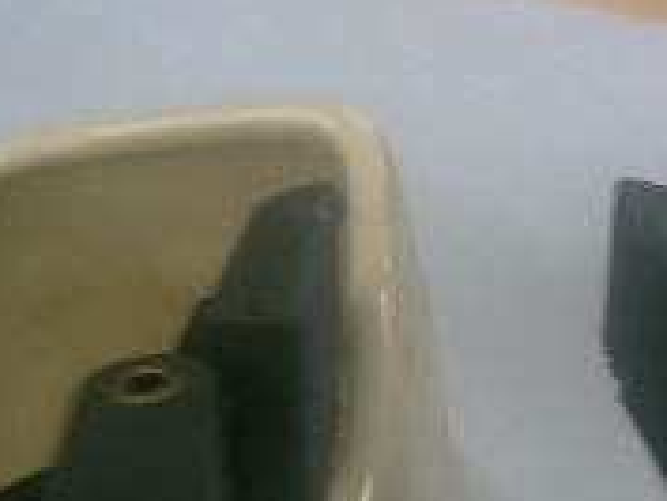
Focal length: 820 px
The extra depth of point 24,171 over point 126,476 is 0.083 m.
Looking at point 393,197 and point 612,393, the camera sits closer to point 393,197.
Point 239,167 appears at a camera distance of 0.145 m.
Point 126,476 lies at a distance from point 24,171 of about 0.096 m.
Seen from the camera, point 194,35 lies at a depth of 0.336 m.
The vector from point 239,167 to point 194,35 has a length of 0.208 m.
From the viewpoint of this photo, point 552,20 is 0.302 m away.
The vector from point 552,20 to point 393,197 has a length of 0.204 m.
